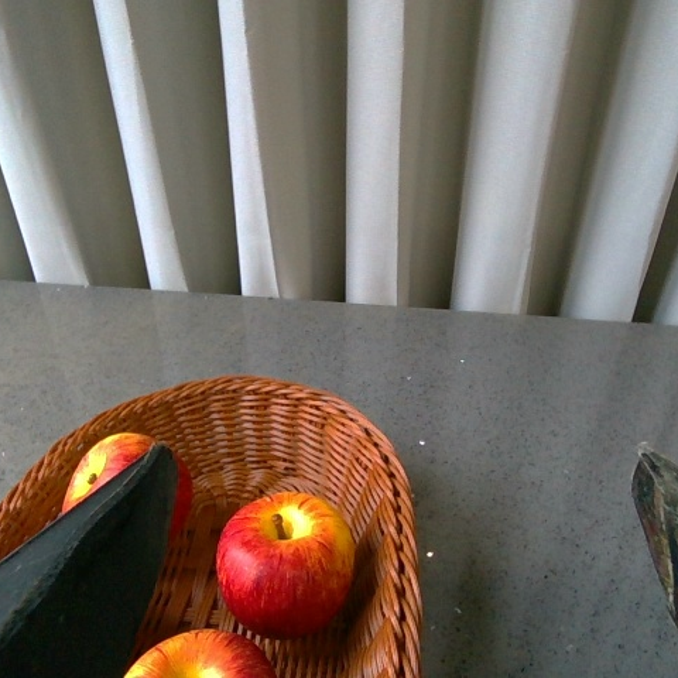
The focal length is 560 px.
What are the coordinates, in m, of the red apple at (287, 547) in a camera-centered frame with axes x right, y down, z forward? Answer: (-0.030, 0.100, 0.279)
